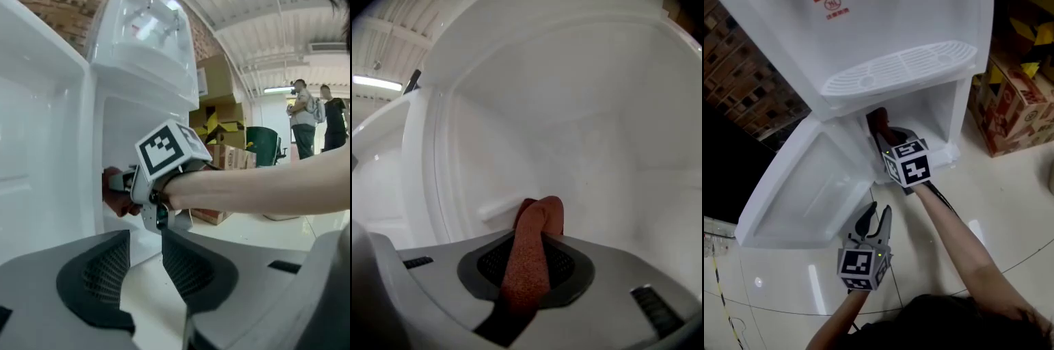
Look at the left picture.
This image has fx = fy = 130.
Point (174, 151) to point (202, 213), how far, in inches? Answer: The 3D distance between point (174, 151) and point (202, 213) comes to 17.0 inches.
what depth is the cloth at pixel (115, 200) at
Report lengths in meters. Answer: Along the camera's viewing axis, the cloth at pixel (115, 200) is 0.216 meters out.
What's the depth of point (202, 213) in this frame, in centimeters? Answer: The estimated depth of point (202, 213) from the camera is 51.8 centimeters.
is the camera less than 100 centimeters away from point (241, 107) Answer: Yes
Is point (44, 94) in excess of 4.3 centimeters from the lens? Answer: Yes
